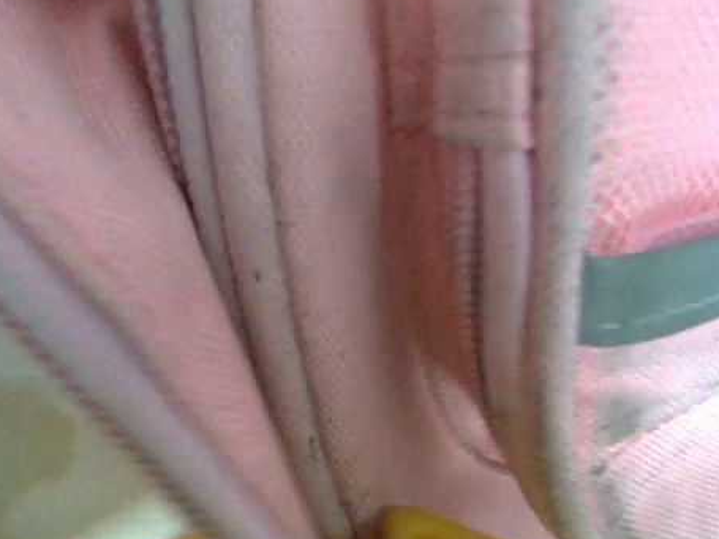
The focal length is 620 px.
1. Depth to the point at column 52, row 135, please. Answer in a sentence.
Its depth is about 6.6 centimetres.
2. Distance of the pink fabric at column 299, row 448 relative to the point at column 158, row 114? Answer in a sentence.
It comes to 4.6 centimetres.
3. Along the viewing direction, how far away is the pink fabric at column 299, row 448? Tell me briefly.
Depth: 8.1 centimetres.
